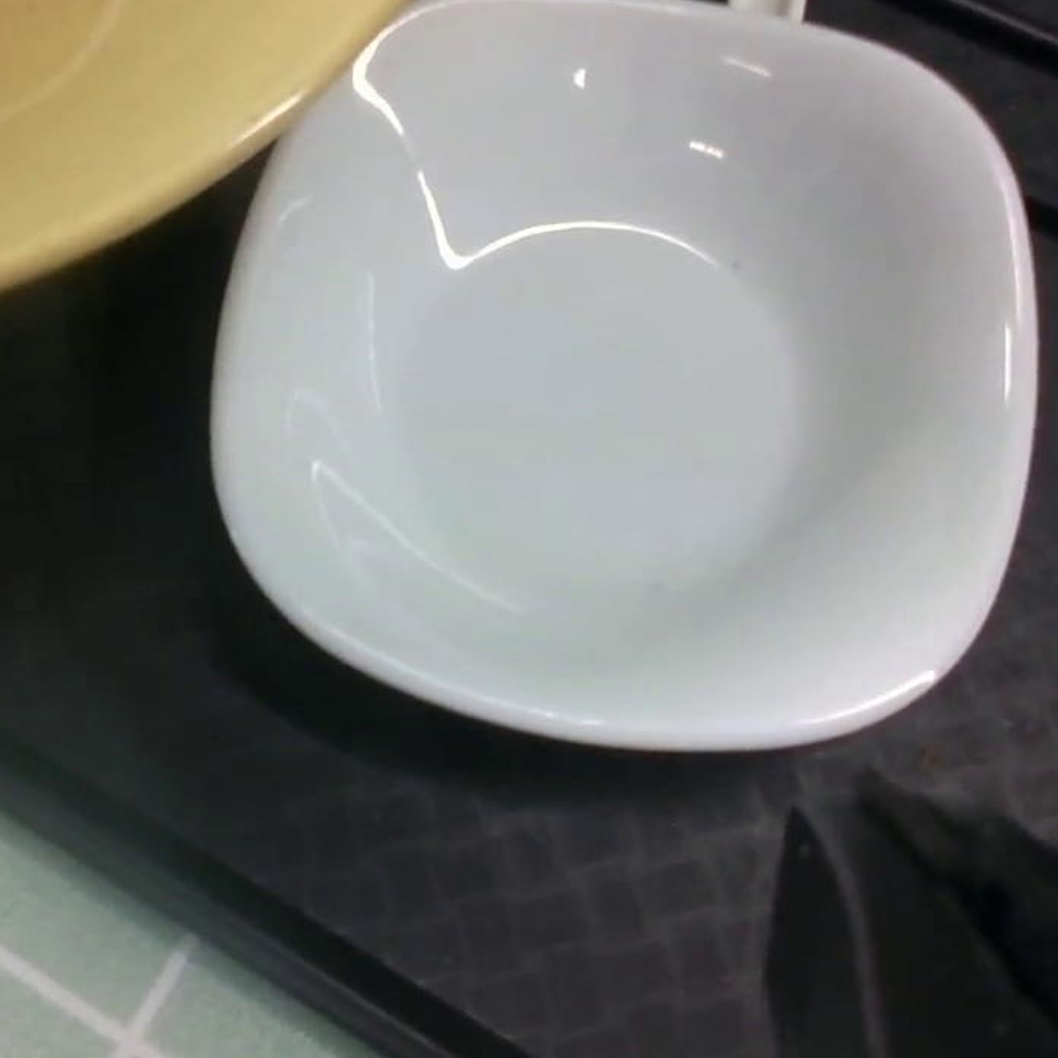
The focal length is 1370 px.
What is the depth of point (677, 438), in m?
0.238
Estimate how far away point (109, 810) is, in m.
0.227
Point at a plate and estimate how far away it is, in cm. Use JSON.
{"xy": [625, 364], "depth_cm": 24.1}
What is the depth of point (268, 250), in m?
0.227
